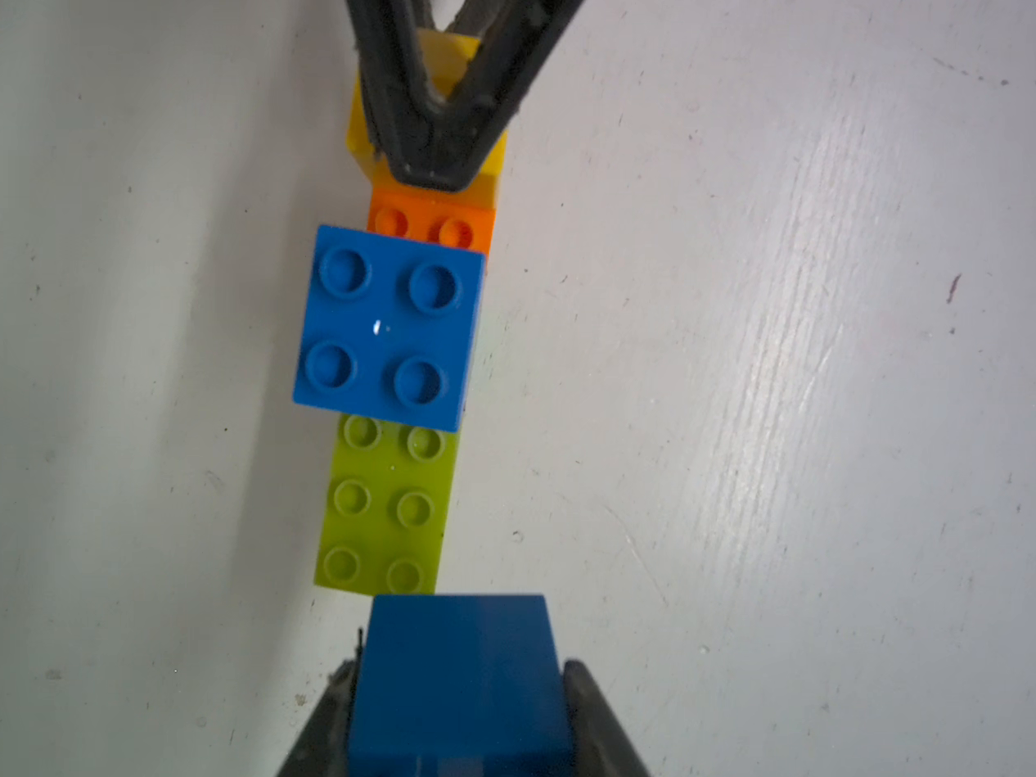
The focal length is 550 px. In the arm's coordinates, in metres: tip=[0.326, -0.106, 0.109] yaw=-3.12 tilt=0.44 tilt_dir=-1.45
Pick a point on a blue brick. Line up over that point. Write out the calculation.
Blue brick: at (457, 711)
Where the gripper would land: (465, 689)
Error right in the picture ≈ -0.001 m
Error up in the picture ≈ 0.006 m (as if seen from straight overhead; perspective puts the point's pixel below the landing spot)
Picture right, in the arm's axes = (cos(yaw), sin(yaw)) = (cos(-3.12), sin(-3.12)) = (-1.000, -0.022)
Picture up, in the arm's axes = (-sin(yaw), cos(yaw)) = (0.022, -1.000)
Move = error right · picture right + error up · picture up = -0.001 · (-1.000, -0.022) + 0.006 · (0.022, -1.000) = (0.001, -0.006) m
Target = tip + move = (0.326, -0.106) + (0.001, -0.006) = (0.327, -0.112) m
Length of the move = √(0.001² + (-0.006)²) = 0.006 m
Lined up already (within 0.02 m)? 0.006 < 0.02, so yes
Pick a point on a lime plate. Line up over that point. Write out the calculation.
Lime plate: at (387, 506)
Where the gripper would land: (465, 689)
Error right in the picture ≈ -0.022 m
Error up in the picture ≈ 0.018 m
Picture right, in the arm's axes = (cos(yaw), sin(yaw)) = (cos(-3.12), sin(-3.12)) = (-1.000, -0.022)
Picture up, in the arm's axes = (-sin(yaw), cos(yaw)) = (0.022, -1.000)
Move = error right · picture right + error up · picture up = -0.022 · (-1.000, -0.022) + 0.018 · (0.022, -1.000) = (0.022, -0.018) m
Target = tip + move = (0.326, -0.106) + (0.022, -0.018) = (0.348, -0.124) m
Length of the move = √(0.022² + (-0.018)²) = 0.028 m
Lined up already (within 0.02 m)? 0.028 ≥ 0.02, so no
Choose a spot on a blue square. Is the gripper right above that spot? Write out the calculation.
Blue square: at (390, 327)
Where the gripper would land: (465, 689)
Error right in the picture ≈ -0.017 m
Error up in the picture ≈ 0.059 m
Picture right, in the arm's axes = (cos(yaw), sin(yaw)) = (cos(-3.12), sin(-3.12)) = (-1.000, -0.022)
Picture up, in the arm's axes = (-sin(yaw), cos(yaw)) = (0.022, -1.000)
Move = error right · picture right + error up · picture up = -0.017 · (-1.000, -0.022) + 0.059 · (0.022, -1.000) = (0.018, -0.059) m
Target = tip + move = (0.326, -0.106) + (0.018, -0.059) = (0.344, -0.165) m
Length of the move = √(0.018² + (-0.059)²) = 0.062 m
Lined up (within 0.02 m)? 0.062 ≥ 0.02, so no
